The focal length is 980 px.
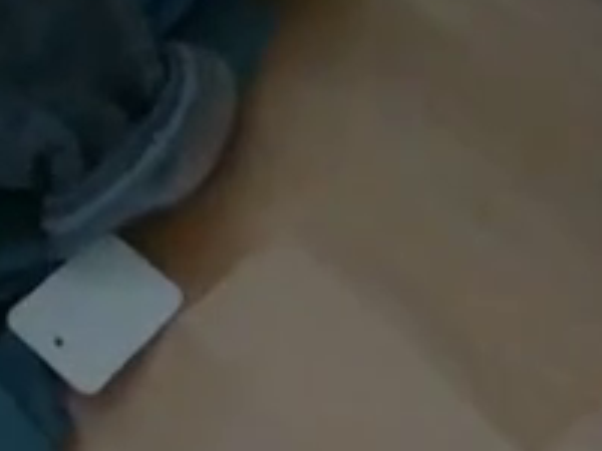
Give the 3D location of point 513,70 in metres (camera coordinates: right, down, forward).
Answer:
(0.064, -0.048, 0.345)

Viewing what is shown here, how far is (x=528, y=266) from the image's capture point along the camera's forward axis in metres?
0.315

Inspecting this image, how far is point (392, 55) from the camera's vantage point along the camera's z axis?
0.348 meters

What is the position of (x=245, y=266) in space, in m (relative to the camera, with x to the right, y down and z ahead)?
(-0.018, 0.013, 0.315)

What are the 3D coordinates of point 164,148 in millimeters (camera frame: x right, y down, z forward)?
(-39, -22, 276)

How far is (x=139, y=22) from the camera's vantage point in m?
0.269

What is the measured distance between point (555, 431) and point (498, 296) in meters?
0.043

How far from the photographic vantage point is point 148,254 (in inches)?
12.49

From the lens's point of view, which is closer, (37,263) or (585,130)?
(37,263)

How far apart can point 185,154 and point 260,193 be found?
4.8 cm

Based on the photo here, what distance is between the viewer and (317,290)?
31.1 centimetres

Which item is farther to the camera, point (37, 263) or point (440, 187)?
point (440, 187)

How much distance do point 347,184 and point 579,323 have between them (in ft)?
0.259

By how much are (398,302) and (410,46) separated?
0.091 m

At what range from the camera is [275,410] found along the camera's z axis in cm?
29.4

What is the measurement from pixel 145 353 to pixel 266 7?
0.131m

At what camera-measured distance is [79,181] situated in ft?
0.887

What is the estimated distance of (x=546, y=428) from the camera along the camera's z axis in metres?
0.294

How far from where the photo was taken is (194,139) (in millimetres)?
285
